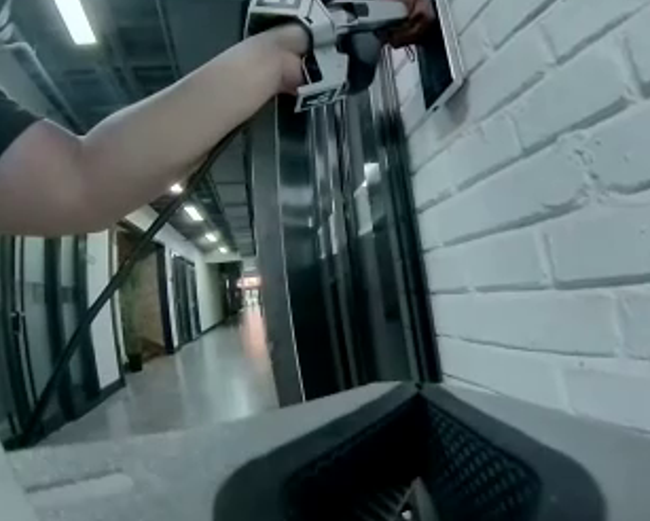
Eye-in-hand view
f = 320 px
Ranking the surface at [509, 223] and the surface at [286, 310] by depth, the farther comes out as the surface at [286, 310].
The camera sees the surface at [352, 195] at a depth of 1.4 m.
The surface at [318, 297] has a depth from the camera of 2.3 m.
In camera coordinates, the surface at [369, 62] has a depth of 0.4 m.
